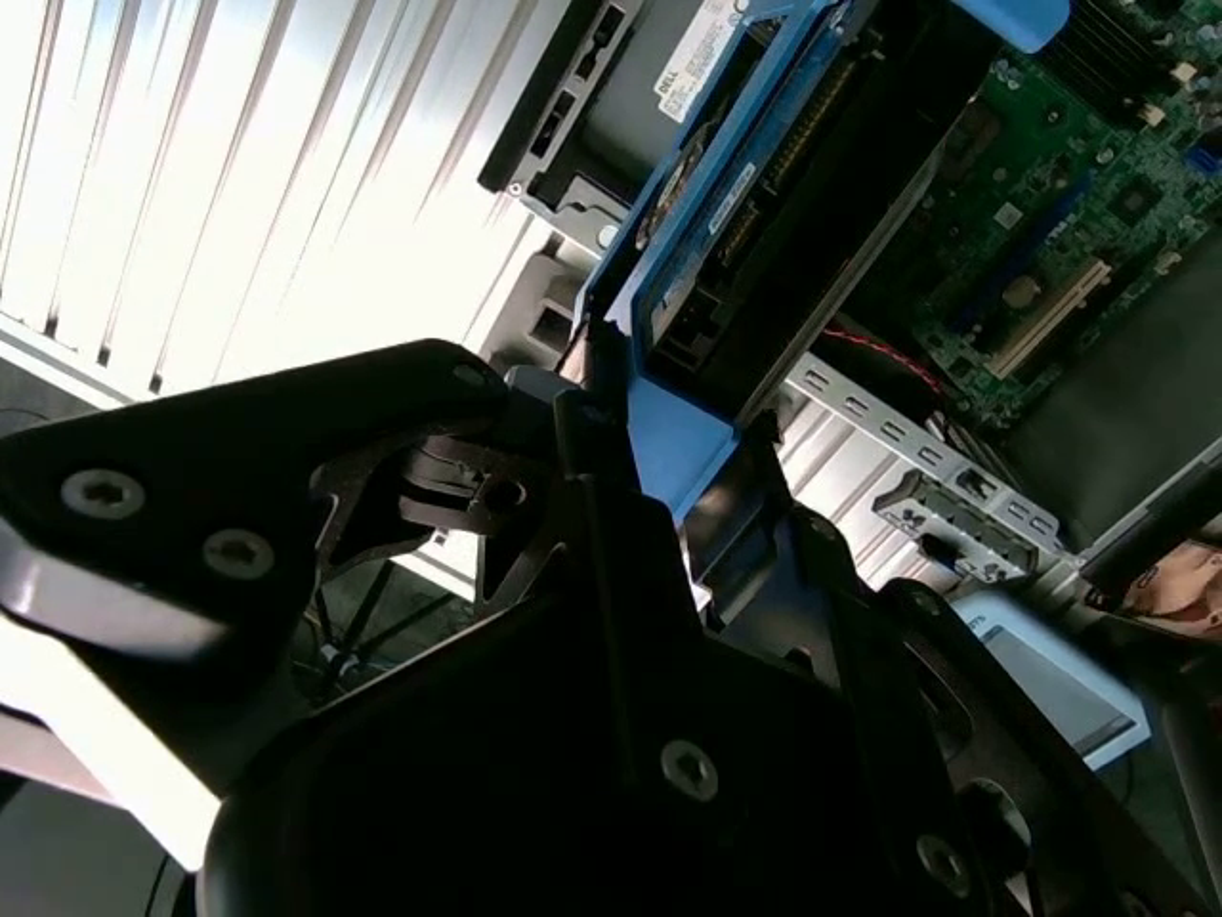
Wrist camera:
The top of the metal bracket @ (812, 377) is 6.9 in above the table.
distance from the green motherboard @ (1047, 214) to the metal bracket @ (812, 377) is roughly 8.8 in
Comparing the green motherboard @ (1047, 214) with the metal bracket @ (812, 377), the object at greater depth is the green motherboard.
